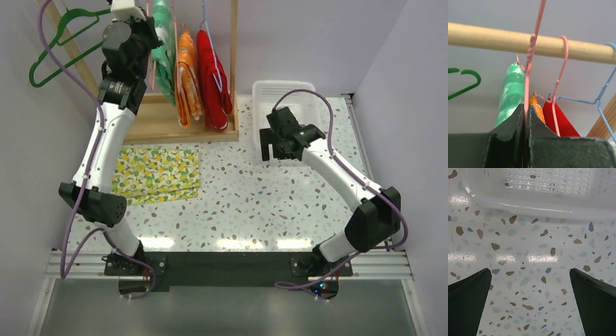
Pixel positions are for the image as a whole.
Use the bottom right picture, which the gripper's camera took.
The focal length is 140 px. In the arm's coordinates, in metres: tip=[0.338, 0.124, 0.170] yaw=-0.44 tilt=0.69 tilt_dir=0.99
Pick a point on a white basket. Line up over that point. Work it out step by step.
White basket: pixel (556, 206)
Where the gripper would land: (522, 248)
Gap right in the picture: about 0.043 m
Gap up in the picture: about 0.075 m
Picture right, in the arm's axes = (cos(yaw), sin(yaw)) = (cos(-0.44), sin(-0.44)) = (0.905, -0.426)
Picture up, in the arm's axes = (-sin(yaw), cos(yaw)) = (0.426, 0.905)
Move = gap right * picture right + gap up * picture up = 0.043 * (0.905, -0.426) + 0.075 * (0.426, 0.905) = (0.071, 0.050) m
New position = tip + move = (0.338, 0.124) + (0.071, 0.050) = (0.409, 0.174) m
Length of the move = sqrt(0.071^2 + 0.050^2) = 0.087 m
Lined up before moving (within 0.02 m)? 0.087 >= 0.02, so no
